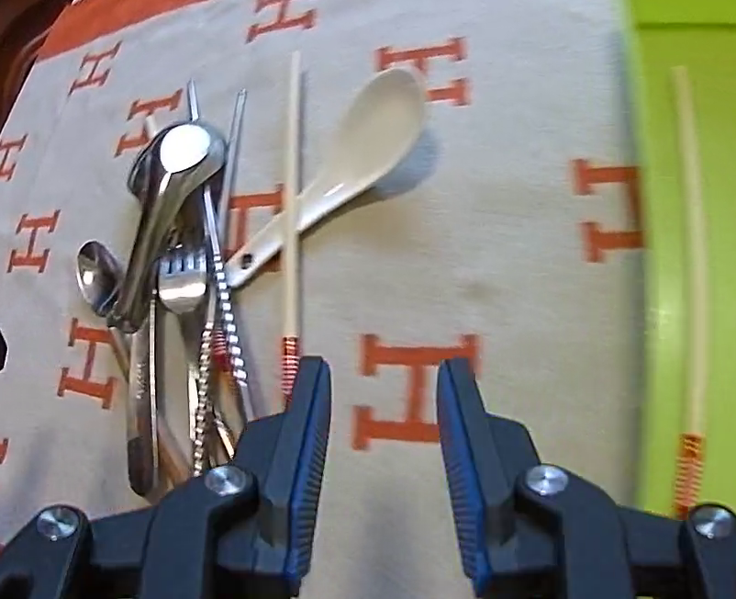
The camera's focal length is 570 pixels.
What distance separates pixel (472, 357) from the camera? Roughly 0.201 meters.
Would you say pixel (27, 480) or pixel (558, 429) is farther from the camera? Pixel (27, 480).
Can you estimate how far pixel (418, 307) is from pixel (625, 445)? Roughly 0.093 meters.
